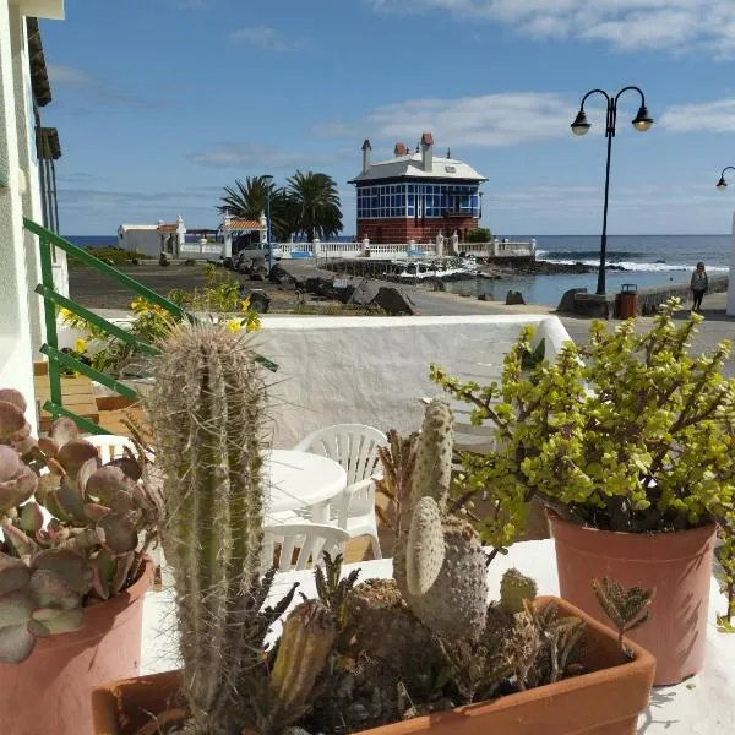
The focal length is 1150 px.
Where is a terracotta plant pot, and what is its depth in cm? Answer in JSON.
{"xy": [646, 571], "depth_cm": 153.6}
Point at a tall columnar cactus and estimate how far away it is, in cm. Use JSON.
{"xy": [212, 508], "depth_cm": 128.6}
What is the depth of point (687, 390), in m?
1.550
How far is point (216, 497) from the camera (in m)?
1.284
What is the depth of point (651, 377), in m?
1.519
